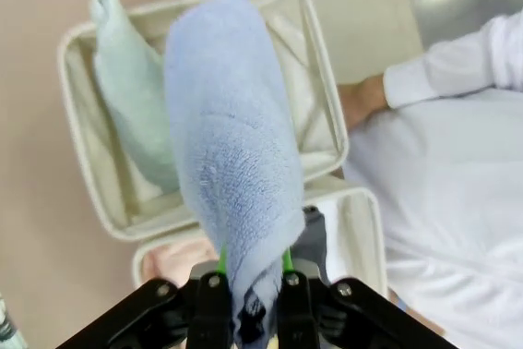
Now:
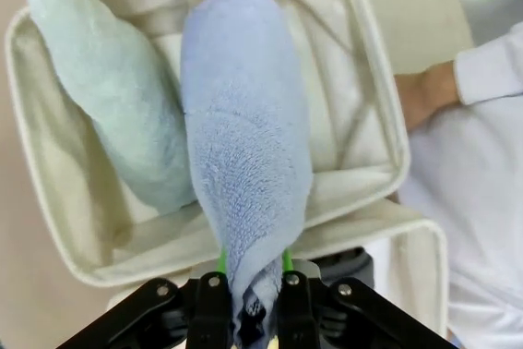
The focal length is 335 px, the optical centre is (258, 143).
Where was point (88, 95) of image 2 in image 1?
[127, 99]
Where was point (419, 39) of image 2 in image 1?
[371, 45]
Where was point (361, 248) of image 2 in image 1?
[315, 207]
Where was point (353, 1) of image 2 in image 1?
[312, 34]
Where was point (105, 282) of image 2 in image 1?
[133, 236]
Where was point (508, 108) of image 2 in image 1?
[428, 112]
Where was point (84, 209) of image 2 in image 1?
[114, 183]
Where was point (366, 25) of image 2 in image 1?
[320, 53]
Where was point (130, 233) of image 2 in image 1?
[138, 206]
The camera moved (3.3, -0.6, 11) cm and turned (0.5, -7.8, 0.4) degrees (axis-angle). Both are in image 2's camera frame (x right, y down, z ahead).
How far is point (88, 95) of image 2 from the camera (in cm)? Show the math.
In image 1: (127, 99)
Lens distortion: too large to triangulate
Depth: about 20.8 cm
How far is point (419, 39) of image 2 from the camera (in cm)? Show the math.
In image 1: (371, 45)
Lens distortion: too large to triangulate
Depth: about 130.0 cm
